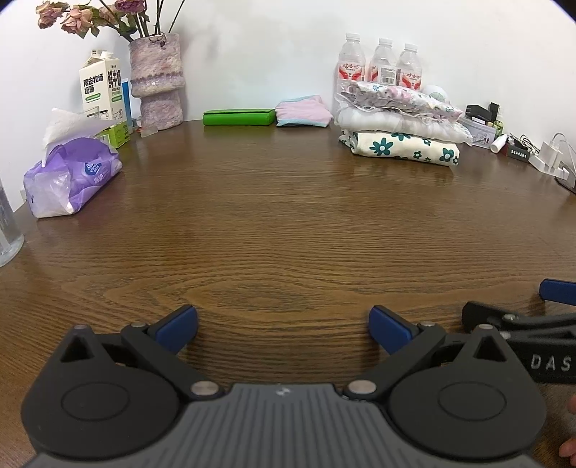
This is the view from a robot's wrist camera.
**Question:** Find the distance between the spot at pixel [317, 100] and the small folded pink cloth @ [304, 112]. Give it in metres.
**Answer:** About 0.09 metres, straight-line.

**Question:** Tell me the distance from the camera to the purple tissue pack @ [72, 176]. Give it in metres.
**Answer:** Roughly 0.25 metres.

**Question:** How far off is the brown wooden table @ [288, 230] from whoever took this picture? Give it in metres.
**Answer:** Close to 0.23 metres.

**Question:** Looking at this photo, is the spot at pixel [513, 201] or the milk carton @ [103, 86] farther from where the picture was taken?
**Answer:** It would be the milk carton @ [103, 86].

